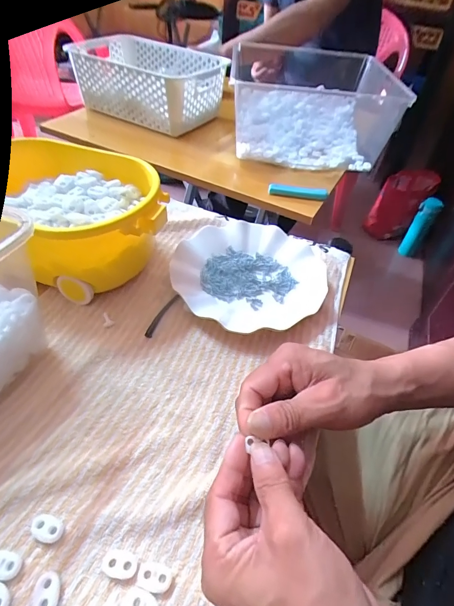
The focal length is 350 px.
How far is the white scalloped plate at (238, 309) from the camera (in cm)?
43.8
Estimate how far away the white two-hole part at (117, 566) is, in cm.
23.7
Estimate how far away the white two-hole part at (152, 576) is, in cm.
23.4
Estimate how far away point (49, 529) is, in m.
0.244
